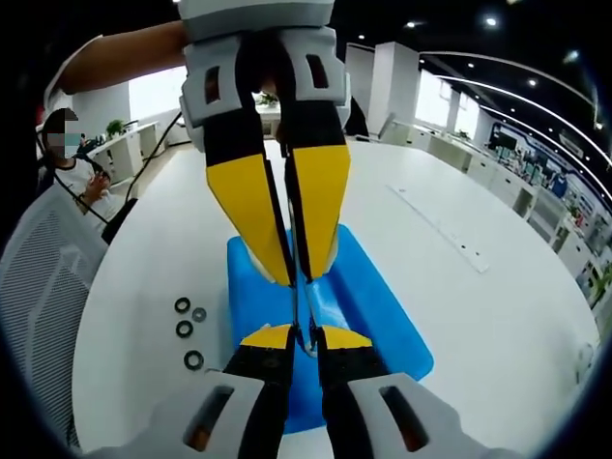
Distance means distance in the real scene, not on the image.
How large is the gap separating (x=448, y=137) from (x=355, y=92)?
2.337 metres

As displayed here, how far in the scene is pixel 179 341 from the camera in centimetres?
14.2

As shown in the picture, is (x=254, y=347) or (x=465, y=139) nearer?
(x=254, y=347)

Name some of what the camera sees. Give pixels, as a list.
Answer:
- person (70, 162)

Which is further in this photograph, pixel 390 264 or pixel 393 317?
pixel 390 264

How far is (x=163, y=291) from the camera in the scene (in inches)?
7.21

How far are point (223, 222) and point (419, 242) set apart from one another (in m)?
0.301

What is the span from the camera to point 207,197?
351 mm

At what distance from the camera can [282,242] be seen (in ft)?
0.232

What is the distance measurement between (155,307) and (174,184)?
341 mm

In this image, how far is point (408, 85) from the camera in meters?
3.195

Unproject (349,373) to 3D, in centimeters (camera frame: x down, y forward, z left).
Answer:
(5.3, 6.0, -1.6)

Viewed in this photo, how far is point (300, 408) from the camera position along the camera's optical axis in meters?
0.109

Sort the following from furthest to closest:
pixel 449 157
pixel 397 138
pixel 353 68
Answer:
pixel 353 68 > pixel 397 138 > pixel 449 157

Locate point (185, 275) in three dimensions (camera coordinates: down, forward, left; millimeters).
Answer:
(53, 205, 141)

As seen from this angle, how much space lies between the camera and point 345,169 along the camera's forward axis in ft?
0.228

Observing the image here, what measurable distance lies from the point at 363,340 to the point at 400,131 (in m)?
3.827

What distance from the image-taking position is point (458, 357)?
0.135 meters
